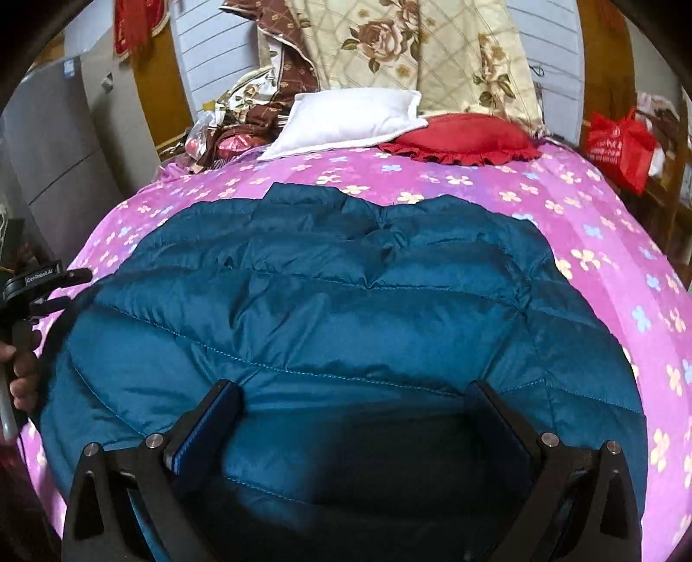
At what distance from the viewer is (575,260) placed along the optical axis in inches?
8.78

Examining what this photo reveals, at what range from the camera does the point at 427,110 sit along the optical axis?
0.713m

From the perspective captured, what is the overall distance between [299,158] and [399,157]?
0.226 m

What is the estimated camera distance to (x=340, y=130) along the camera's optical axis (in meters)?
0.540

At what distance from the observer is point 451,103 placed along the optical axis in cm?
68.2

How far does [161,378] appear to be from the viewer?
0.123 metres

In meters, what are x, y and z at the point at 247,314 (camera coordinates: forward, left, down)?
(0.136, 0.054, 0.005)

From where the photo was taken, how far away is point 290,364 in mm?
125

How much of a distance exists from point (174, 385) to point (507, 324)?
18.3 cm

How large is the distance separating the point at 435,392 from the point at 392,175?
38.4 cm

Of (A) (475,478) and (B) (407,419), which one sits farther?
(B) (407,419)

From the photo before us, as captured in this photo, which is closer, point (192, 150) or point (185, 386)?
point (185, 386)

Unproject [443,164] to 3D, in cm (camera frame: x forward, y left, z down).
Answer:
(42.2, -17.6, -26.2)

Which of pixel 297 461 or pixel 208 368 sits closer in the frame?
pixel 297 461

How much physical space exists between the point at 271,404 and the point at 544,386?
0.438 ft

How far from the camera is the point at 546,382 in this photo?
10.1cm

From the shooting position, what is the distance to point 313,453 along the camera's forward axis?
0.097 m

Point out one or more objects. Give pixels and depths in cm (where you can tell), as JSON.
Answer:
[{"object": "red frilled cushion", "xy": [463, 138], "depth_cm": 44.0}, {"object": "cream rose-patterned quilt", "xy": [424, 48]}, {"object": "red bag", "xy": [619, 143]}, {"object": "grey cabinet", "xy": [56, 143]}, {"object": "pink flowered sheet", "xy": [584, 216]}, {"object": "white pillow", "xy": [346, 117], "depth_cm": 54.5}]
